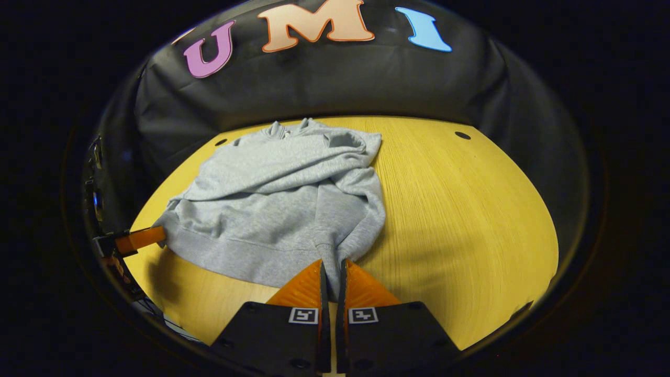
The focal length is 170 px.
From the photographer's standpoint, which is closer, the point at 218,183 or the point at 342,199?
the point at 342,199

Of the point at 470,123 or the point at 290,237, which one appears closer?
the point at 290,237

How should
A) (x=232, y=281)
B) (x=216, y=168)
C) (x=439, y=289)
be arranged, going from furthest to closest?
(x=216, y=168), (x=232, y=281), (x=439, y=289)

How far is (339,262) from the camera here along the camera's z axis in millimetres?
142

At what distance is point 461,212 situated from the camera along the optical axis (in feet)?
0.652

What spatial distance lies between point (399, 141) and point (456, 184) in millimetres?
191

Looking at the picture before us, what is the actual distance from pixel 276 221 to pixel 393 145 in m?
0.308

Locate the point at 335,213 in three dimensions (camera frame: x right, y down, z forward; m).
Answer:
(0.000, 0.027, 0.202)

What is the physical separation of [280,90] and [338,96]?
203mm

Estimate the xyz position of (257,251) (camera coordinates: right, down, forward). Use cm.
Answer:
(-9.6, 8.0, 18.0)

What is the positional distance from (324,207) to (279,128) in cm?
37.6

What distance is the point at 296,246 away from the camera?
0.614 feet

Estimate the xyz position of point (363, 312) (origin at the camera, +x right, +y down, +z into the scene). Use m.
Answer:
(0.014, 0.068, 0.064)

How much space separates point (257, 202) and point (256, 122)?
18.71 inches

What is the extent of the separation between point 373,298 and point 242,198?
10.17 inches

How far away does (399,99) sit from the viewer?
44.5 centimetres

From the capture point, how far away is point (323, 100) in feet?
1.566

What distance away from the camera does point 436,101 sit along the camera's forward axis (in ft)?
1.398

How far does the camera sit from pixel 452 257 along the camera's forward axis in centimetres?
15.2

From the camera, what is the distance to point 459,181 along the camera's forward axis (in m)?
0.249

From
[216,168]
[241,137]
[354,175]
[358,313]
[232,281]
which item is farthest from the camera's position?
[241,137]

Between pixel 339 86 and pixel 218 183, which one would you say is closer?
pixel 218 183

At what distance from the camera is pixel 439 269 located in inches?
5.71
